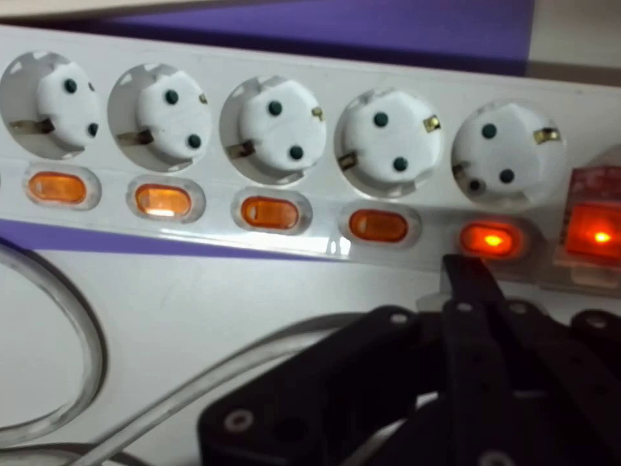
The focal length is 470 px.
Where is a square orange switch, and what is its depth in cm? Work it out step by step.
Location: (603, 221)
Edge pixels: (596, 258), (605, 202)
Span in pixels = sqrt((605 - 596)^2 + (258 - 202)^2) = 57 px
Actual span ≈ 2.1 cm
Depth = focal length * actual span / span in pixels = 470 * 2.1 / 57 = 17.3 cm
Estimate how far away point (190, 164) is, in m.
0.179
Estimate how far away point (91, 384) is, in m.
0.244
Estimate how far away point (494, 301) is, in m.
0.134
